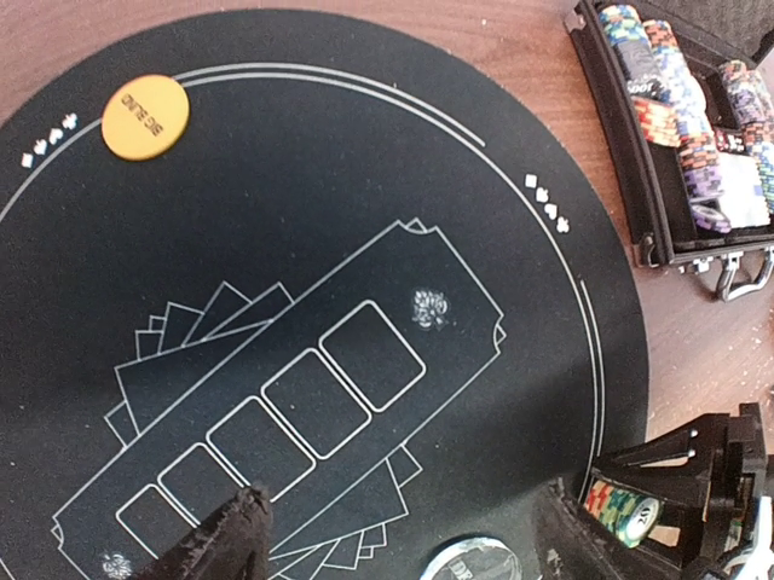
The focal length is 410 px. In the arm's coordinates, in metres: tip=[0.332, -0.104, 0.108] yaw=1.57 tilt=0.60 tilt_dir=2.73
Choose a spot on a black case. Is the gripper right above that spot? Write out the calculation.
Black case: at (668, 238)
Spot straight below the gripper: (351, 432)
Offset right in the picture ≈ 0.188 m
Offset up in the picture ≈ 0.103 m
Picture right, in the arm's axes = (cos(yaw), sin(yaw)) = (cos(1.57), sin(1.57)) = (0.001, 1.000)
Picture up, in the arm's axes = (-sin(yaw), cos(yaw)) = (-1.000, 0.001)
Move = offset right × picture right + offset up × picture up = 0.188 × (0.001, 1.000) + 0.103 × (-1.000, 0.001) = (-0.103, 0.188) m
New position = tip + move = (0.332, -0.104) + (-0.103, 0.188) = (0.229, 0.084) m
Distance to move = √((-0.103)² + 0.188²) = 0.214 m
Lined up (within 0.02 m)? 0.214 ≥ 0.02, so no
